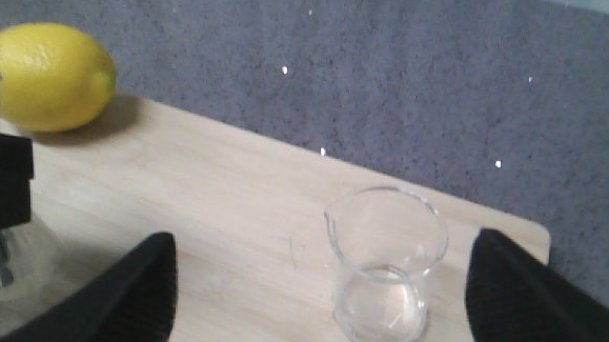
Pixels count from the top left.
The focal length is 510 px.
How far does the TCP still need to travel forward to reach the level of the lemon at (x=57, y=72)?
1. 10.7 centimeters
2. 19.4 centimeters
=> 2.
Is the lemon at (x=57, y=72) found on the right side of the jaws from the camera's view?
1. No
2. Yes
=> 1.
